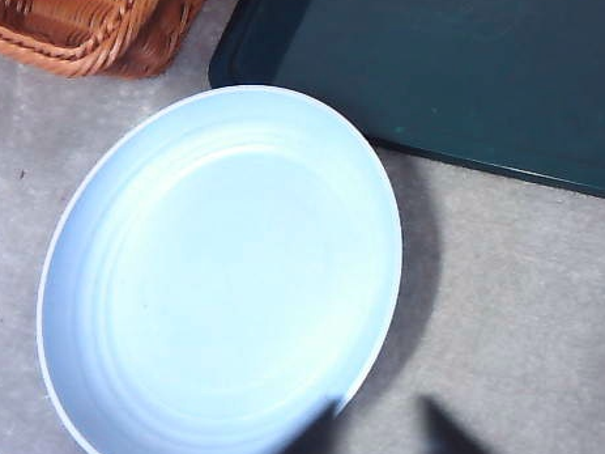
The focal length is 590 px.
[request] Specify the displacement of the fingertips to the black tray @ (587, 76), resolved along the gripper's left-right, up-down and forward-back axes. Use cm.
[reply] 9.6 to the right; 5.7 up; 18.4 forward
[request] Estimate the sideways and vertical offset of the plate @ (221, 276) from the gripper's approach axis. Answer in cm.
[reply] 8.4 to the left; 4.3 down
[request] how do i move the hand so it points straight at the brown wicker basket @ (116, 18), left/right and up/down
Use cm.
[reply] 13.3 to the left; 8.3 up
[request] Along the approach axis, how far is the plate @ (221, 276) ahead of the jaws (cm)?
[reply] 18.6
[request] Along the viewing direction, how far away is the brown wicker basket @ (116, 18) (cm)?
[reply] 30.1
